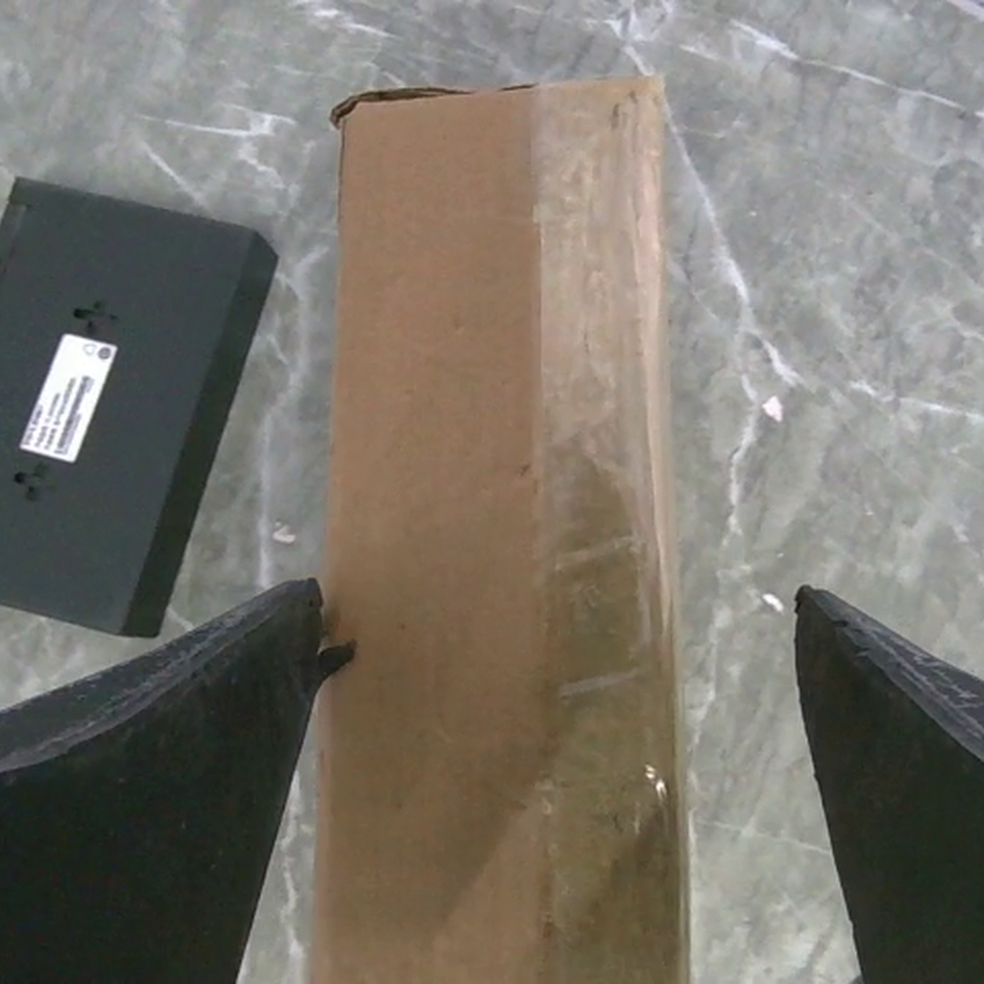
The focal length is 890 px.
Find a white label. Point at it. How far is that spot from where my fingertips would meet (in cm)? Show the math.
Where the fingertips would meet: pixel (555, 602), depth: about 14.9 cm
White label: pixel (76, 411), depth: about 32.3 cm
Forward = object depth - fingertip depth = 32.3 - 14.9 = 17.4 cm
Right of the fingertips: about -18.4 cm
Down from the fingertips: about -4.9 cm
Distance = sqrt(forward^2 + right^2 + down^2) = sqrt(17.4^2 + (-18.4)^2 + (-4.9)^2) = 25.8 cm
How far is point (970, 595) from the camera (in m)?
0.33
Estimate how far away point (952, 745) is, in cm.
8.4
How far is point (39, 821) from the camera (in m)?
0.07
